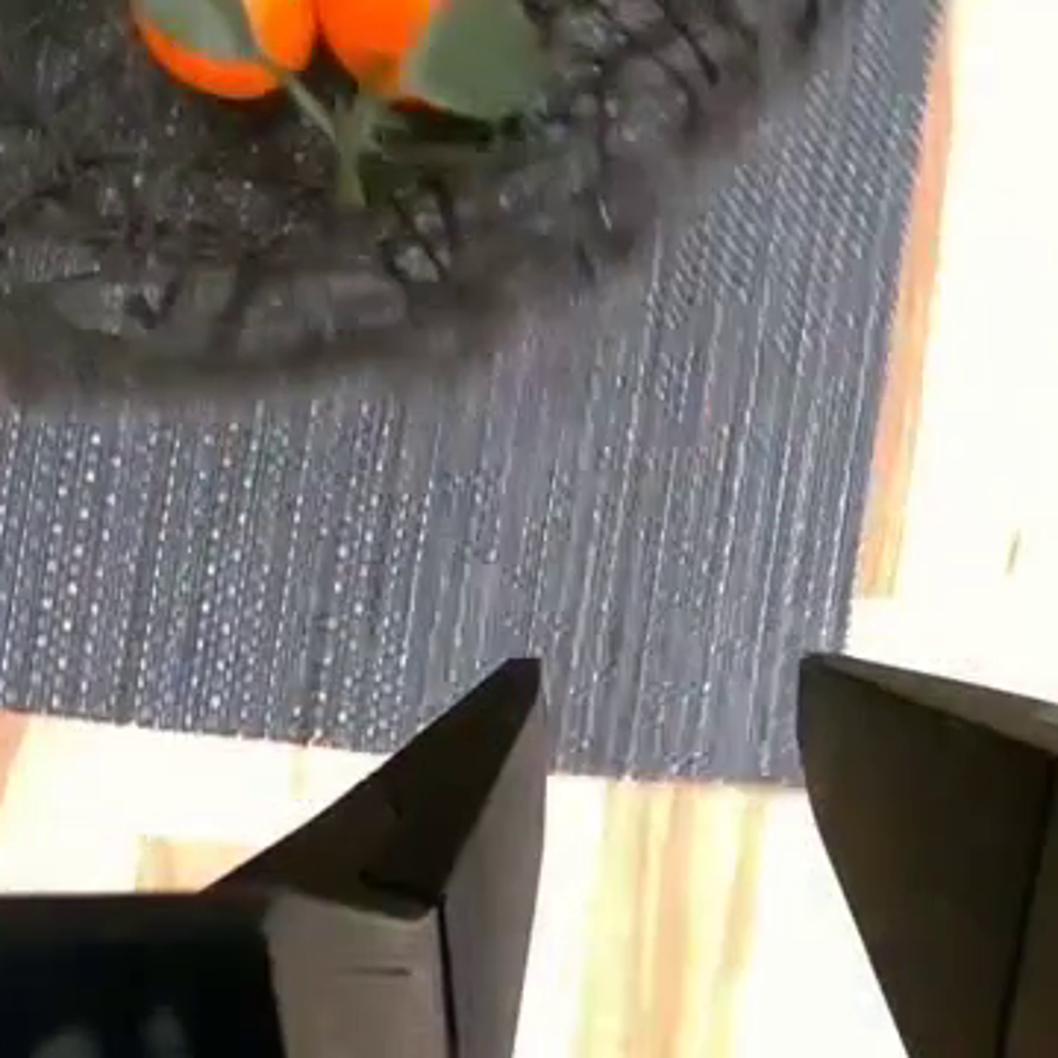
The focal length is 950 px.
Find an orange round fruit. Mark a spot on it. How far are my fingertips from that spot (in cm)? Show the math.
Where the fingertips would meet: pixel (679, 690), depth ≈ 10.9 cm
Orange round fruit: pixel (221, 69), depth ≈ 26.3 cm
Forward = object depth - fingertip depth = 26.3 - 10.9 = 15.4 cm
Right of the fingertips ≈ -11.2 cm
Down from the fingertips ≈ -14.6 cm
Distance = sqrt(forward^2 + right^2 + down^2) = sqrt(15.4^2 + (-11.2)^2 + (-14.6)^2) = 24.0 cm
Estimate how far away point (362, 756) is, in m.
0.277
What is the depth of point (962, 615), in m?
0.312
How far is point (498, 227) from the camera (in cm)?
28.1
